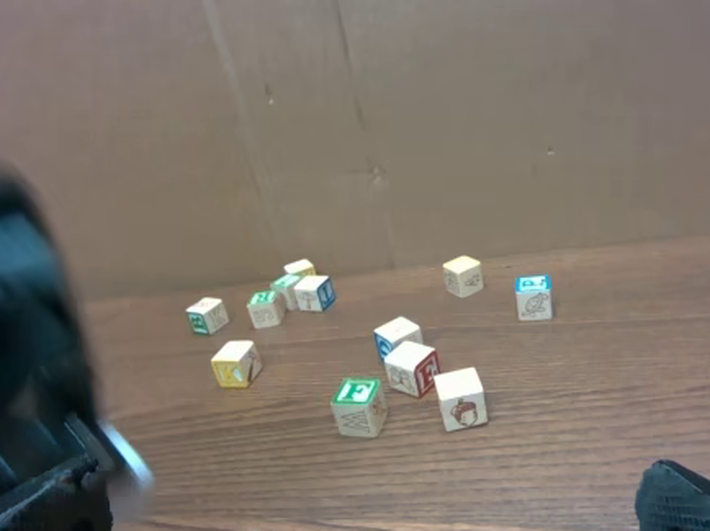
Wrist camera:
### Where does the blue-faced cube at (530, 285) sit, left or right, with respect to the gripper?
Right.

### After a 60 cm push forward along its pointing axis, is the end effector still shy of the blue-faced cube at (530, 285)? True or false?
False.

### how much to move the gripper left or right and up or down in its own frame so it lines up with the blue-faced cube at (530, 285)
12.8 cm right; 12.2 cm down.

